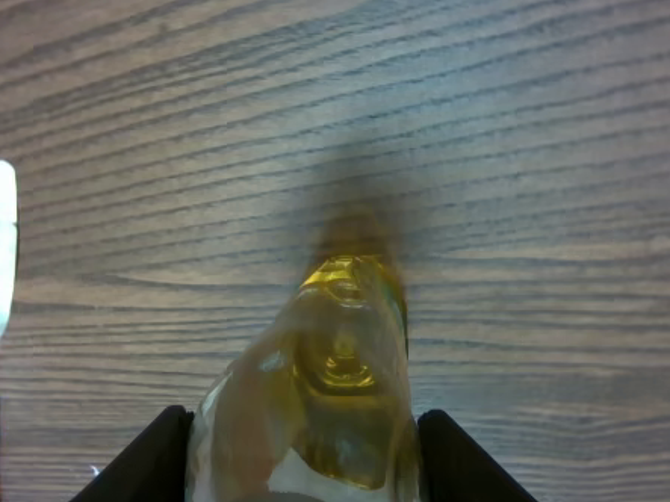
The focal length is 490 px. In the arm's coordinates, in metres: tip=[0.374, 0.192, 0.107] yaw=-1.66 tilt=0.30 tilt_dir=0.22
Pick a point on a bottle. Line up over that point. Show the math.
Bottle: pixel (304, 452)
Spot straight below the gripper: (318, 435)
Gap right in the image ~ 0.001 m
Gap up in the image ~ 0.010 m, after correcting for the viewing angle (in raw pixels, the point is below the landing spot)
Image right, in the arm's axes = (cos(yaw), sin(yaw)) = (cos(-1.66), sin(-1.66)) = (-0.089, -0.996)
Image up, in the arm's axes = (-sin(yaw), cos(yaw)) = (0.996, -0.089)
Move = gap right * image right + gap up * image up = 0.001 * (-0.089, -0.996) + 0.010 * (0.996, -0.089) = (0.010, -0.002) m
Target = tip + move = (0.374, 0.192) + (0.010, -0.002) = (0.384, 0.190) m
Length of the move = sqrt(0.010**2 + (-0.002)**2) = 0.010 m
Lined up to begin with (within 0.02 m)? 0.010 < 0.02, so yes
